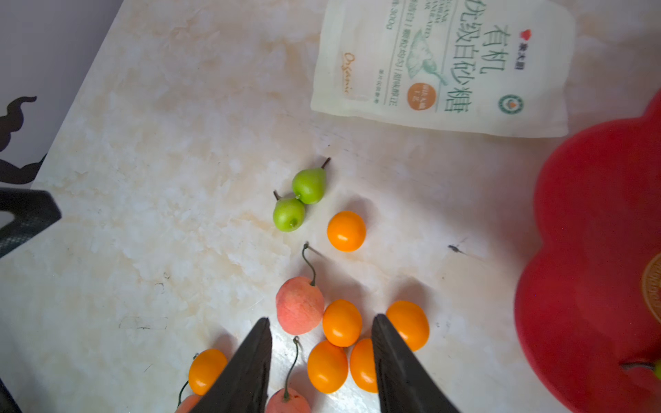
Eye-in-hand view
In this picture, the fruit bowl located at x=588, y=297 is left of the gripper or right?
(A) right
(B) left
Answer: A
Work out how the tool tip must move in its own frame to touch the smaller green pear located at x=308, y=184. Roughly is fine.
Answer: Left by 1 centimeter; up by 0 centimeters; forward by 12 centimeters.
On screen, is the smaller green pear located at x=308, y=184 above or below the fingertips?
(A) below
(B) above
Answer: B
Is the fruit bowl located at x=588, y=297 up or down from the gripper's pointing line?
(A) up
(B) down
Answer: B
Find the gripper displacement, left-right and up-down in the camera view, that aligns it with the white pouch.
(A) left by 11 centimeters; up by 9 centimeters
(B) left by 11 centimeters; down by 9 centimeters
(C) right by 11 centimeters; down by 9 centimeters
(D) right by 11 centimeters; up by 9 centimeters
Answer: D
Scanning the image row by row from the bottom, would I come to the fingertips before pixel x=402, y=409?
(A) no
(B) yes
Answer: A
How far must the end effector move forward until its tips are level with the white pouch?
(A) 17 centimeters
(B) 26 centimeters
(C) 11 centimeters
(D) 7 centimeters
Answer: A
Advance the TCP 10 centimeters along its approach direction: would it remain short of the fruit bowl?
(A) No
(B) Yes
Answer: A
